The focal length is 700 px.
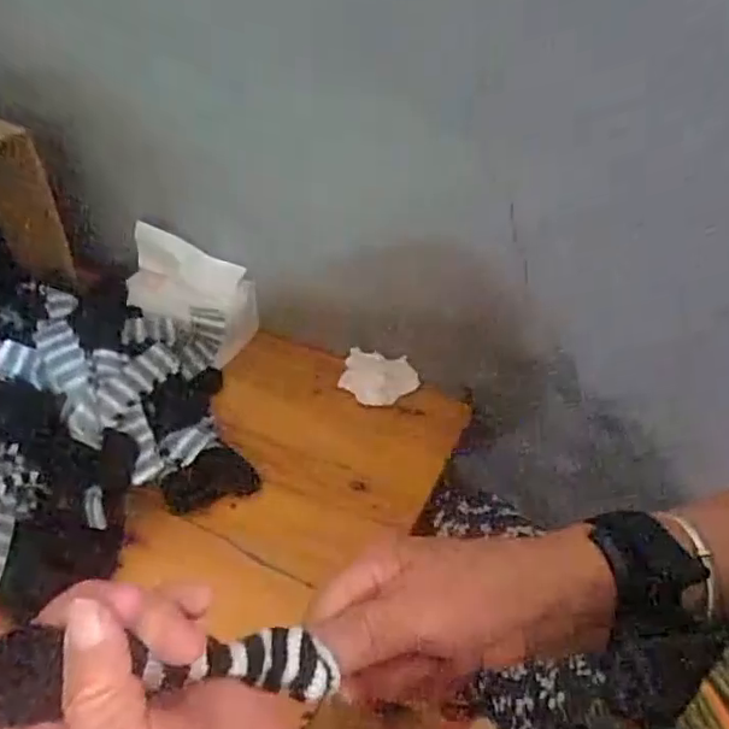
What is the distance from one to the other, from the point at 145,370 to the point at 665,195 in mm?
464

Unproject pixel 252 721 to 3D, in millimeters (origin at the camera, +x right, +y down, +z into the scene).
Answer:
(-41, 132, 257)

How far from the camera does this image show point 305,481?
654 mm

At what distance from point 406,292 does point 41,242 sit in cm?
37.3

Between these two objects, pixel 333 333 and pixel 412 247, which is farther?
pixel 333 333

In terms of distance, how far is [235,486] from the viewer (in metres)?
0.641

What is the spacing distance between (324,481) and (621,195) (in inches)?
14.08

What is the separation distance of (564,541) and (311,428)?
410 mm

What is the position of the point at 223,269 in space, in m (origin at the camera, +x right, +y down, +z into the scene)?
(-0.149, -0.101, 0.746)

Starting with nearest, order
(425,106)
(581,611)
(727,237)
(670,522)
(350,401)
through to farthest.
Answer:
(581,611)
(670,522)
(425,106)
(727,237)
(350,401)

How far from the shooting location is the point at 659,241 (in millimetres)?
564

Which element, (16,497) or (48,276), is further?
(48,276)

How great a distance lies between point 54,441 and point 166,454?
3.76 inches

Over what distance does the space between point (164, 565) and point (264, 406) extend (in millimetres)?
191

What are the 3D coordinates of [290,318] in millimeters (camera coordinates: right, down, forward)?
(-83, -52, 792)

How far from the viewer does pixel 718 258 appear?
21.84 inches

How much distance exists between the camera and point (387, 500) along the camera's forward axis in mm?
642

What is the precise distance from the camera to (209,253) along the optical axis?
74.2 cm

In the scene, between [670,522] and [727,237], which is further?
[727,237]

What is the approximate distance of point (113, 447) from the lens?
59.8 cm

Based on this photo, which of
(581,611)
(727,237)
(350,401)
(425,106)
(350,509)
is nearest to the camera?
(581,611)

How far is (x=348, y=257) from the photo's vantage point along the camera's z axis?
27.41 inches

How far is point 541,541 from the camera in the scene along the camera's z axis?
0.327 metres
